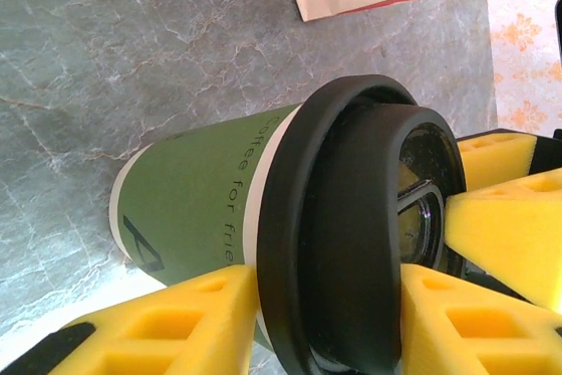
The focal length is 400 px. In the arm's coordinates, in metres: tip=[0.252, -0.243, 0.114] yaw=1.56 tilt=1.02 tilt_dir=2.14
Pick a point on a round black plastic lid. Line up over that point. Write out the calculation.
Round black plastic lid: at (331, 227)
Spot straight below the gripper: (134, 237)
Offset right in the picture ≈ -0.007 m, ignoring height (the point only appears right of the landing spot because of the viewpoint)
Offset up in the picture ≈ 0.015 m
Picture right, in the arm's axes = (cos(yaw), sin(yaw)) = (cos(1.56), sin(1.56)) = (0.011, 1.000)
Picture up, in the arm's axes = (-sin(yaw), cos(yaw)) = (-1.000, 0.011)
Move = offset right × picture right + offset up × picture up = -0.007 × (0.011, 1.000) + 0.015 × (-1.000, 0.011) = (-0.015, -0.007) m
Goal = tip + move = (0.252, -0.243) + (-0.015, -0.007) = (0.237, -0.250) m
Length of the move = √((-0.015)² + (-0.007)²) = 0.017 m
Lined up before the move (within 0.02 m)? 0.017 < 0.02, so yes
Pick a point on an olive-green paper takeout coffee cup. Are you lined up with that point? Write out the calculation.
Olive-green paper takeout coffee cup: at (196, 197)
Spot straight below the gripper: (134, 237)
Offset right in the picture ≈ -0.009 m, ignoring height (the point only appears right of the landing spot because of the viewpoint)
Offset up in the picture ≈ 0.019 m
Picture right, in the arm's axes = (cos(yaw), sin(yaw)) = (cos(1.56), sin(1.56)) = (0.011, 1.000)
Picture up, in the arm's axes = (-sin(yaw), cos(yaw)) = (-1.000, 0.011)
Move = offset right × picture right + offset up × picture up = -0.009 × (0.011, 1.000) + 0.019 × (-1.000, 0.011) = (-0.019, -0.009) m
Goal = tip + move = (0.252, -0.243) + (-0.019, -0.009) = (0.233, -0.252) m
Length of the move = √((-0.019)² + (-0.009)²) = 0.021 m
Lined up (within 0.02 m)? 0.021 ≥ 0.02, so no
